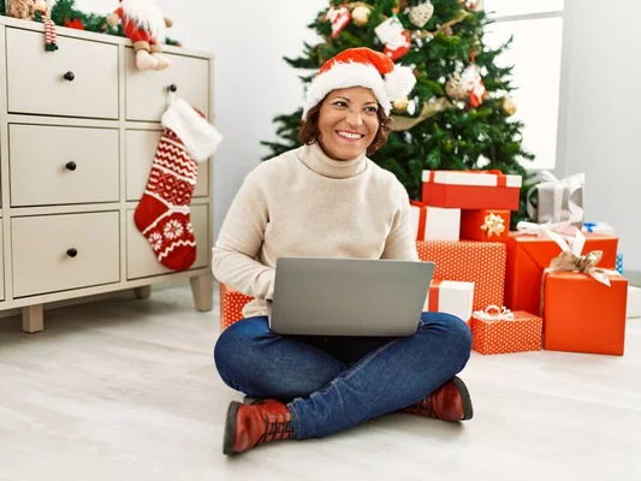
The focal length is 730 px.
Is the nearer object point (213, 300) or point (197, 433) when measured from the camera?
point (197, 433)

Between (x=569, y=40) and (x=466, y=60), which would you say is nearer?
(x=466, y=60)

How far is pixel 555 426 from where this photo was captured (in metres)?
1.51

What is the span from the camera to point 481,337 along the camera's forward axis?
206 cm

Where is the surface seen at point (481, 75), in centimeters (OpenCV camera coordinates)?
(61, -63, 277)

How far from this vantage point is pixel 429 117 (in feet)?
8.63

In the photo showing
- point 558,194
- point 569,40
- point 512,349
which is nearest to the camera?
point 512,349

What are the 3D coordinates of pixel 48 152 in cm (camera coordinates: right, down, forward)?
(-77, -25, 207)

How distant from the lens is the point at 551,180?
265 centimetres

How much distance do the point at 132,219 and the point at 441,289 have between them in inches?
39.3

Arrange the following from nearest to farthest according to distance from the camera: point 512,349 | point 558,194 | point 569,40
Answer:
point 512,349
point 558,194
point 569,40

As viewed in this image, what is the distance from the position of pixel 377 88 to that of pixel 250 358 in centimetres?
61

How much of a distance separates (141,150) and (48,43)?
45 centimetres

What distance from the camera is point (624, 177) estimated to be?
3.16m

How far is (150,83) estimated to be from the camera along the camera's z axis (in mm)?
2332

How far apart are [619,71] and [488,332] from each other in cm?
166

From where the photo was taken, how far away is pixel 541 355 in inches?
81.1

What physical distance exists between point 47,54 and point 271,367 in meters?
1.17

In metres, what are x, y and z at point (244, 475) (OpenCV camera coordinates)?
(-0.13, 0.40, 1.24)

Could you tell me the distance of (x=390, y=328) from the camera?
142cm

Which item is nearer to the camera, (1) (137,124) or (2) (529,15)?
(1) (137,124)

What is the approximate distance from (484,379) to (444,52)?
49.5 inches

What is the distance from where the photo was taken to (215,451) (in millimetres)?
1340
